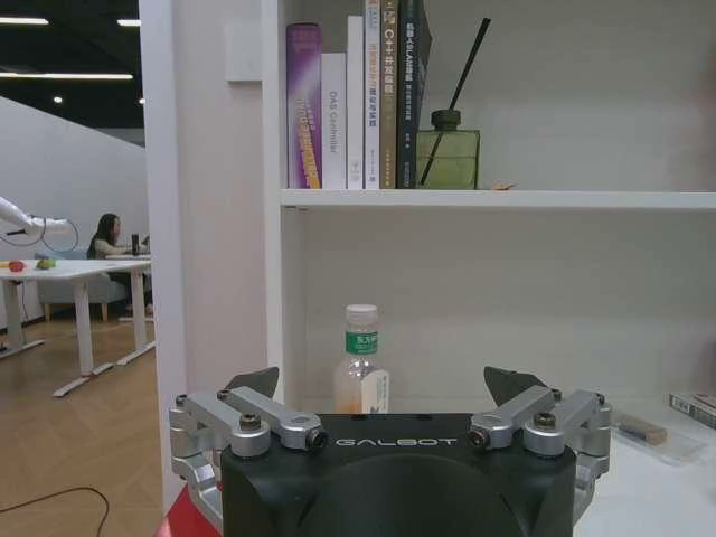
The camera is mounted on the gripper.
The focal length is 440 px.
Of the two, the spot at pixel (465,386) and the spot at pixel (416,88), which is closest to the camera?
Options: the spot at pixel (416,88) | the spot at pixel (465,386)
the spot at pixel (416,88)

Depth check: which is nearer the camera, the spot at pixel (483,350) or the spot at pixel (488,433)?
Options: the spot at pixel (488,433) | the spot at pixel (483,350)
the spot at pixel (488,433)

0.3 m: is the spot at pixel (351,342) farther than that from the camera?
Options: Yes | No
Yes

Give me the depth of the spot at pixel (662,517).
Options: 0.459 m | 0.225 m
0.459 m

